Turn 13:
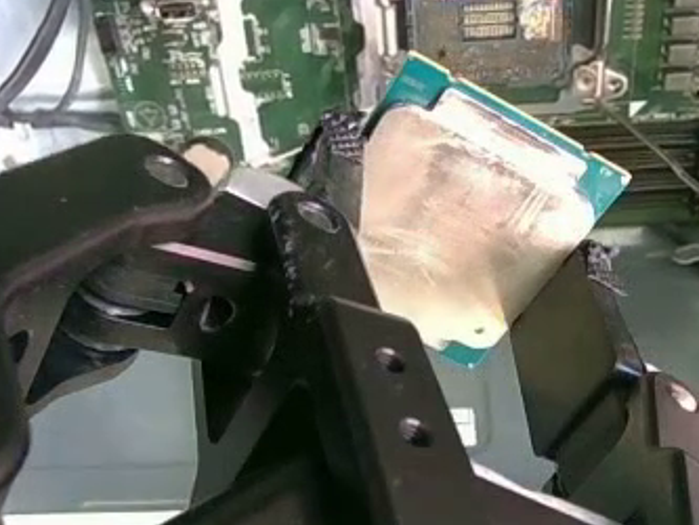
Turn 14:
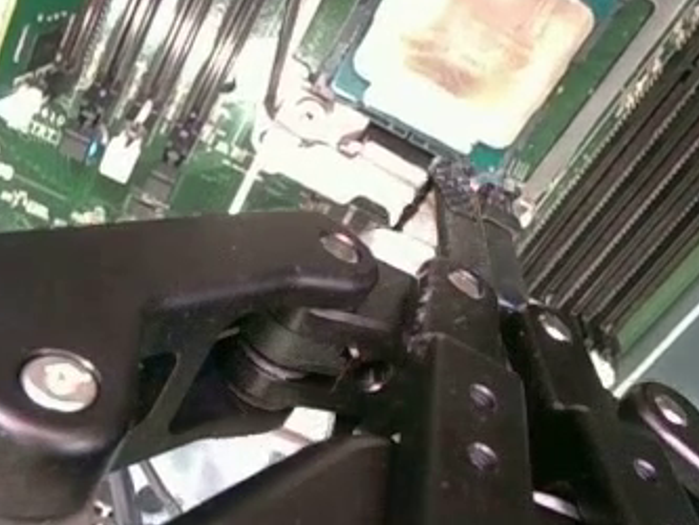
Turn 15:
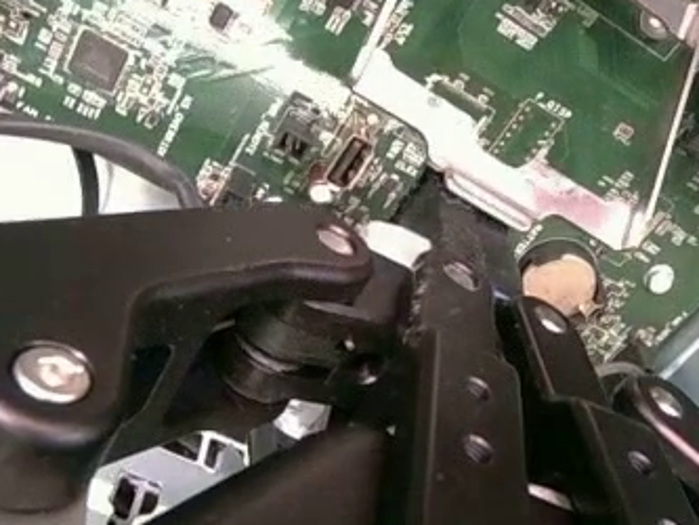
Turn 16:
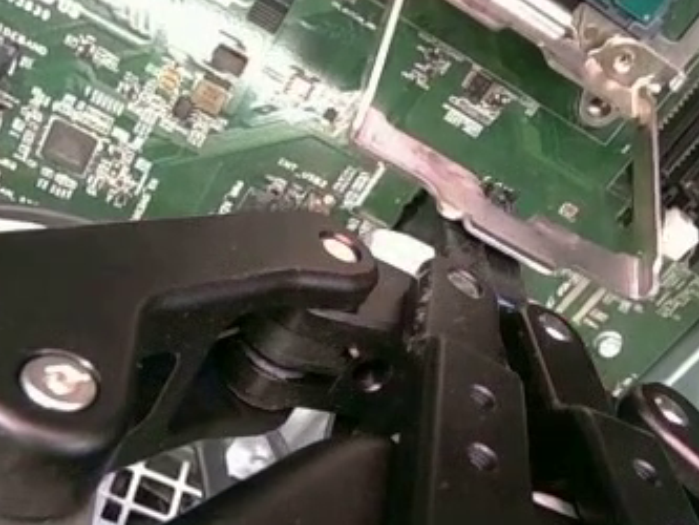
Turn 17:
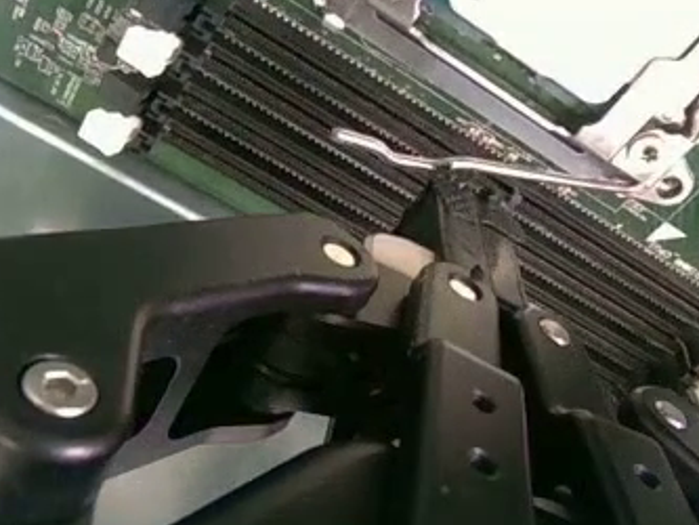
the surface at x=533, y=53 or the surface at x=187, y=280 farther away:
the surface at x=533, y=53
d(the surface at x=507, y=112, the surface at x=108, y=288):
108 millimeters
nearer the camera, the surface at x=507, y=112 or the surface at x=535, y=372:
the surface at x=535, y=372
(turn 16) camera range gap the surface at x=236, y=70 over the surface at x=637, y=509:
104 millimeters
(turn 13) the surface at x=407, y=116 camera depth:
135 millimeters
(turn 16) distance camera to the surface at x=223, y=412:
106 millimeters
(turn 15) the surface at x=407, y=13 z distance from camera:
180 millimeters
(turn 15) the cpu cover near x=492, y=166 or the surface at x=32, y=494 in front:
the surface at x=32, y=494
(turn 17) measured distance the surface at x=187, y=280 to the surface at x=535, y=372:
49 millimeters
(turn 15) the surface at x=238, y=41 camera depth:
185 millimeters
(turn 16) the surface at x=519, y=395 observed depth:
97 millimeters
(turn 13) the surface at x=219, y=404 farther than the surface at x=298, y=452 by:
27 millimeters
